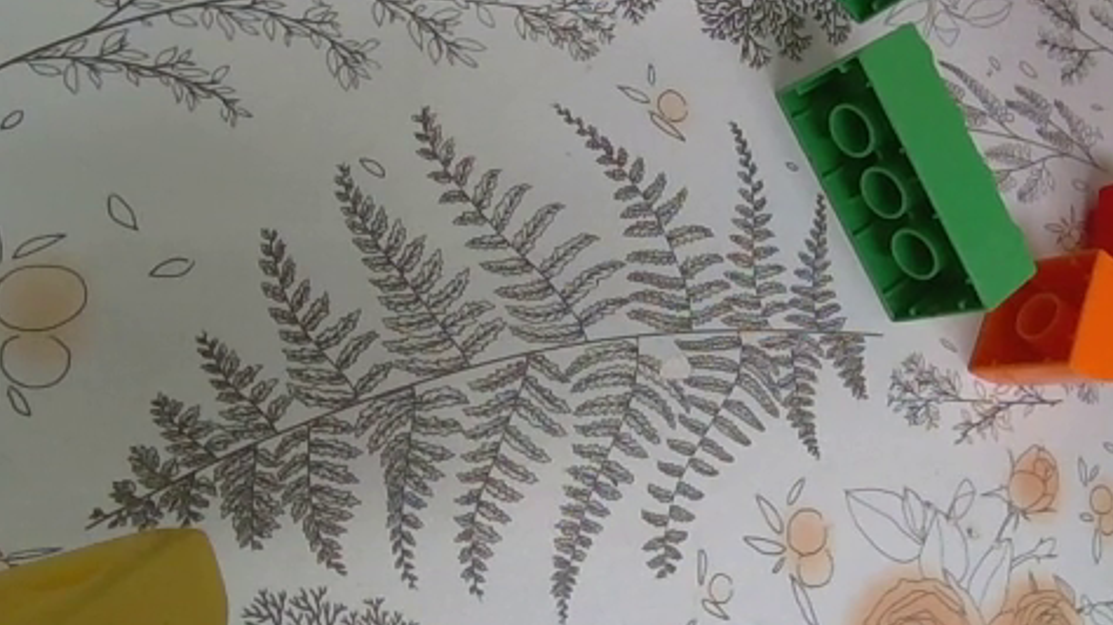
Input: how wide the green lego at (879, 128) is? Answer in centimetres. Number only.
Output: 3.6
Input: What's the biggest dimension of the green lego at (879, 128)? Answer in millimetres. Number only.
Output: 62
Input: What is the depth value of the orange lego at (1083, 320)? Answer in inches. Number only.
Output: 8.3
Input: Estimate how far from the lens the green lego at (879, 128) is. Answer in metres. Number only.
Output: 0.204
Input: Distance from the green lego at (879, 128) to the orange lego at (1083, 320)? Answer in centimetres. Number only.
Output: 6.6
